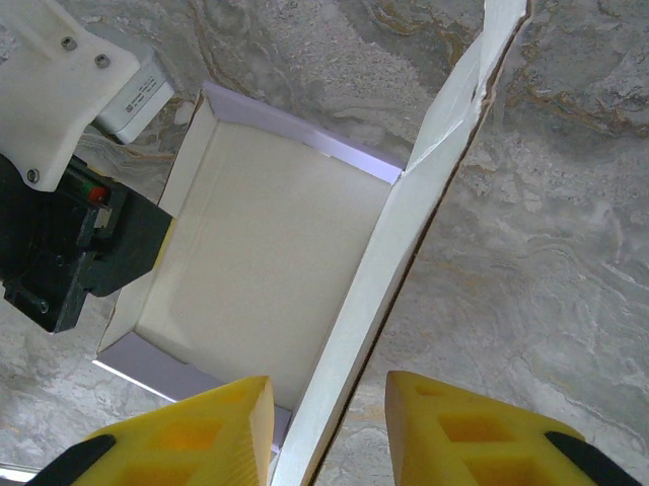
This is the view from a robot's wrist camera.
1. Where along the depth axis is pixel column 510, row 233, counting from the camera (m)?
0.277 metres
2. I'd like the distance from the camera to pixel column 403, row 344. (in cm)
28.7 centimetres
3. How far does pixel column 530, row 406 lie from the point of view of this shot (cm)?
28.1 centimetres
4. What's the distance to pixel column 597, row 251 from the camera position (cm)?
27.2 centimetres
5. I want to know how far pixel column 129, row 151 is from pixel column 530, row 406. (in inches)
13.8 inches
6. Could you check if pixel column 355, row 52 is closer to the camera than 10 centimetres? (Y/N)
N
